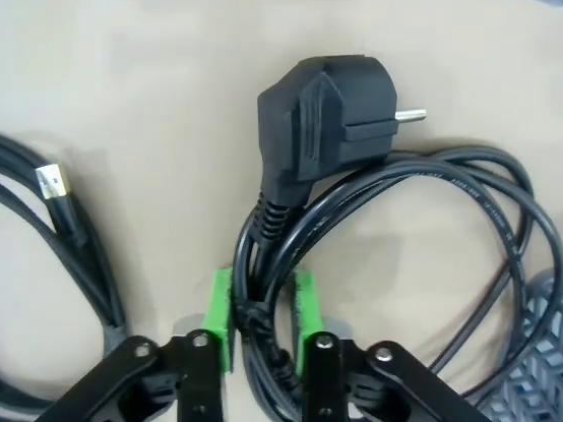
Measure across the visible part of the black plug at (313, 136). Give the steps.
Physical span ≈ 3.3 cm
Edges: (274, 84), (339, 171)
Span in the image = √((339 − 274)² + (171 − 84)²) = 109 px
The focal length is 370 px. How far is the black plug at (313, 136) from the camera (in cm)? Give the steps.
Depth = focal length × physical span / span in the image = 370 × 3.3 / 109 = 11.2 cm
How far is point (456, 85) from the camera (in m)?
0.14
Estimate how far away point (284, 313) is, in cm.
15.8
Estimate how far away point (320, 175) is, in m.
0.11
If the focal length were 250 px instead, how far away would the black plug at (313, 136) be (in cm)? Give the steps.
Depth = focal length × physical span / span in the image = 250 × 3.3 / 109 = 7.6 cm
